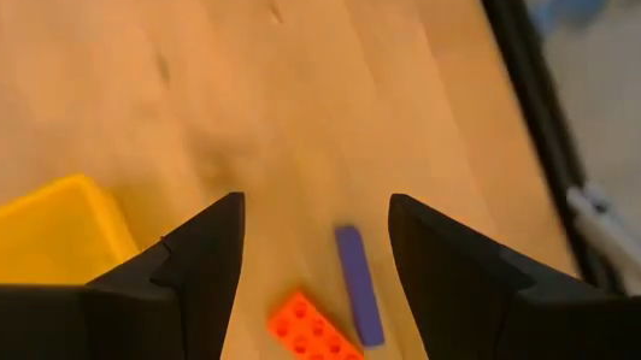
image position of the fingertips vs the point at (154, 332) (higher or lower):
higher
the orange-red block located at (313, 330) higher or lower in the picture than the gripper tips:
lower
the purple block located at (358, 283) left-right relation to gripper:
right
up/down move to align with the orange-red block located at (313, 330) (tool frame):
147mm down
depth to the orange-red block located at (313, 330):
257mm
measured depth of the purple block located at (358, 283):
257mm
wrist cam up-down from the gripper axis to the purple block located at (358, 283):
117mm down
